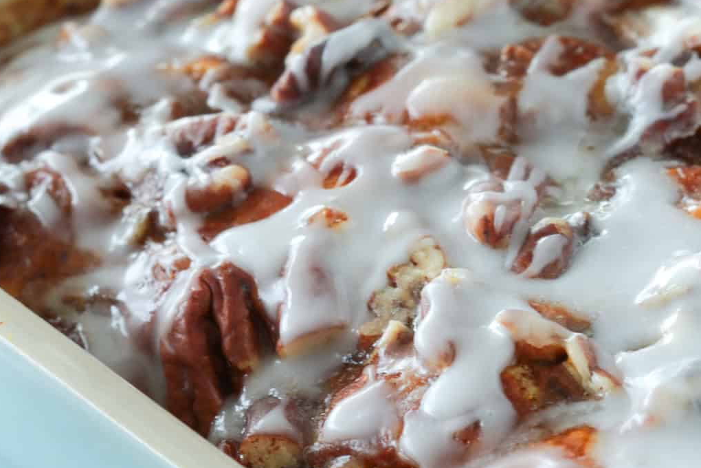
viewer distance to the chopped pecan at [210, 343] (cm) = 31.3
